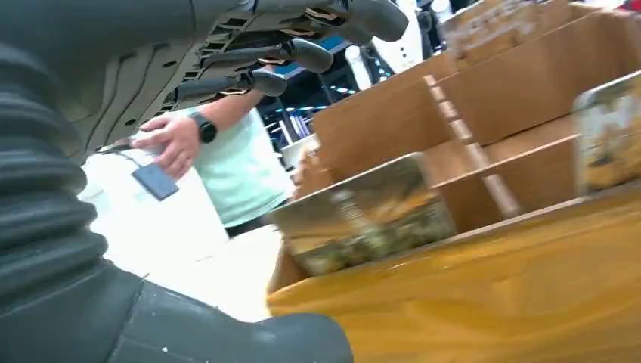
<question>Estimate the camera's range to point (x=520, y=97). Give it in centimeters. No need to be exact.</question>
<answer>20 cm</answer>
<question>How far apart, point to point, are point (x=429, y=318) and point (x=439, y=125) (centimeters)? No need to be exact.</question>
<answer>16 cm</answer>
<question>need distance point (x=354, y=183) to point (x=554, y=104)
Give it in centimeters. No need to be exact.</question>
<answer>17 cm</answer>
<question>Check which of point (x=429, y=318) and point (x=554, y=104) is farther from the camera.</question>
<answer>Point (x=554, y=104)</answer>
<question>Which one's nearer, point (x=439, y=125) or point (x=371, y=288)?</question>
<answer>Point (x=371, y=288)</answer>
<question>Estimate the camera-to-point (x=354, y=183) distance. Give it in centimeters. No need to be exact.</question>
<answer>10 cm</answer>
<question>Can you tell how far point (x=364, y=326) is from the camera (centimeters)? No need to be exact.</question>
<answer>12 cm</answer>
